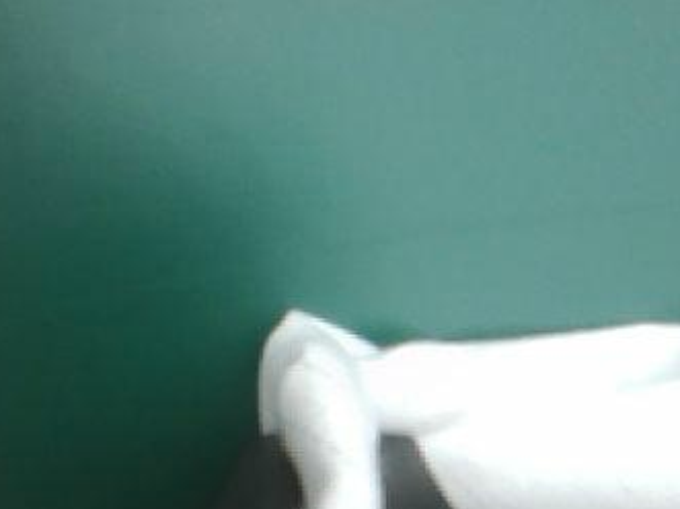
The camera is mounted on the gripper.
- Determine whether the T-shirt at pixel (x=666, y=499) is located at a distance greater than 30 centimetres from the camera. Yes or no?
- no
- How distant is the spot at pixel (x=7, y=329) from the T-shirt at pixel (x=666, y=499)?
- 8.1 centimetres
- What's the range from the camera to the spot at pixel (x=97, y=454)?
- 12.1 centimetres
